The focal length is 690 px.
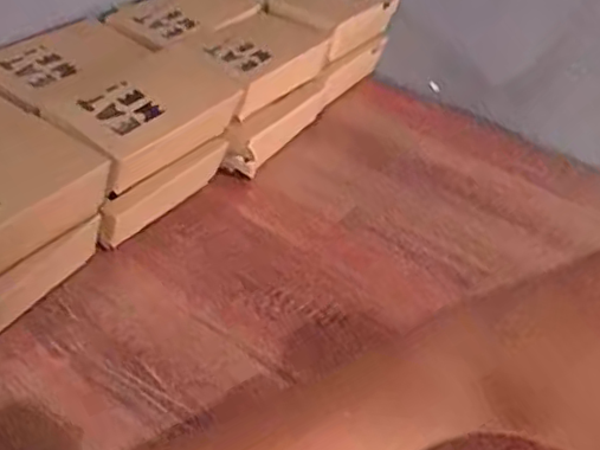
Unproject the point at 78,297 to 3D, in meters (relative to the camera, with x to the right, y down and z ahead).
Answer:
(-0.174, 0.057, 0.527)

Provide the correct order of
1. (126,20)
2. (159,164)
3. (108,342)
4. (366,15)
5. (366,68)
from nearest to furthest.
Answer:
(108,342) → (159,164) → (126,20) → (366,15) → (366,68)

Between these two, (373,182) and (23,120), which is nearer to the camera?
(23,120)

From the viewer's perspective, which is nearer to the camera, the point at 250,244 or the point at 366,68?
the point at 250,244

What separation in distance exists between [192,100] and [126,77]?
0.060 m

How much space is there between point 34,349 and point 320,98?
41.4cm

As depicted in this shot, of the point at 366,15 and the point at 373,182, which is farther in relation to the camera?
the point at 366,15

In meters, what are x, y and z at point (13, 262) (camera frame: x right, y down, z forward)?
(-0.199, 0.026, 0.462)

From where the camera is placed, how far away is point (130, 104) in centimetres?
55.4

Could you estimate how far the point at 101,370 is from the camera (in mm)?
485

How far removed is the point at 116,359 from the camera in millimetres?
494

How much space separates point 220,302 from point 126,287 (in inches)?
3.05

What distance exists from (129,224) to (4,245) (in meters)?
0.148

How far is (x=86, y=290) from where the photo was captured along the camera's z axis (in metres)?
0.534

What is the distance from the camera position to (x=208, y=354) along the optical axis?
508 millimetres

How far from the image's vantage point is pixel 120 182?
21.21 inches

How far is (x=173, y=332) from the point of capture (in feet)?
1.691

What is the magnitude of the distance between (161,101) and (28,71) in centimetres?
13.0

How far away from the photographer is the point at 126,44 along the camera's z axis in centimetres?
63.5

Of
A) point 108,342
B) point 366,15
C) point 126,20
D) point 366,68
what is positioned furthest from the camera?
point 366,68

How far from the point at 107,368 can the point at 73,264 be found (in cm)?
9.0

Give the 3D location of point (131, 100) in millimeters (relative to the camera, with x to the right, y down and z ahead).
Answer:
(-139, -103, 558)

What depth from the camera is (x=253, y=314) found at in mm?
541
